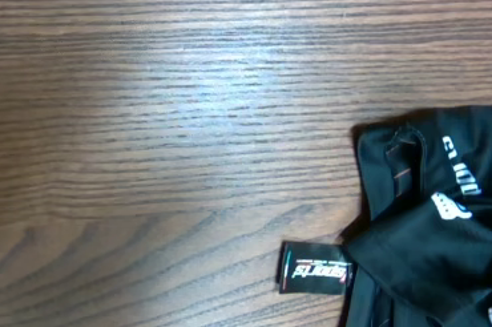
estimated depth of the small dark tag	246 mm
the small dark tag width	29 mm
